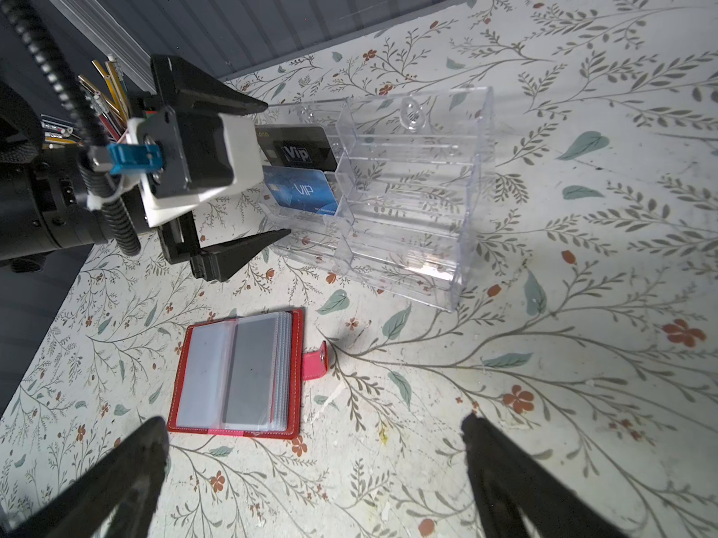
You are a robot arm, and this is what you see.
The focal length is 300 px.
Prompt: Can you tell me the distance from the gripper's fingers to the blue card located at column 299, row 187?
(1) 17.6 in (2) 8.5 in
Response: 2

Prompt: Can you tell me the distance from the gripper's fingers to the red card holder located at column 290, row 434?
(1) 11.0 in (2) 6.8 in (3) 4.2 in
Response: 2

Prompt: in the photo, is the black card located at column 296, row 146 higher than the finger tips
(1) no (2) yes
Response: 2

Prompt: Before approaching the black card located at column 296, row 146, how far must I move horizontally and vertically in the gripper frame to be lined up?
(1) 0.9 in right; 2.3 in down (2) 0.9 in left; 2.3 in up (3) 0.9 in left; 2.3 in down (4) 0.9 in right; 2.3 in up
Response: 2

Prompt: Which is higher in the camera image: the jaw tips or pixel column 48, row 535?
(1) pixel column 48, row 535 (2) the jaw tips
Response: 2

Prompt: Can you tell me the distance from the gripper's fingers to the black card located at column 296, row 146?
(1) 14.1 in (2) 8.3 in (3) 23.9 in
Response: 2

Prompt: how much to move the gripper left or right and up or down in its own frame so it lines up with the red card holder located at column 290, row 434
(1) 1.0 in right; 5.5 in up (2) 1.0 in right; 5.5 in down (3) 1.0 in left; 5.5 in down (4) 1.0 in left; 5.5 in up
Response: 3

